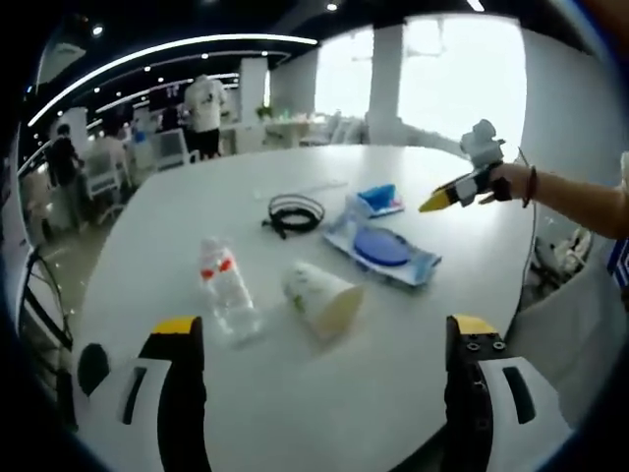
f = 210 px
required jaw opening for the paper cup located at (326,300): 5.9 centimeters.
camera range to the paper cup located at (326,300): 19.5 centimeters.
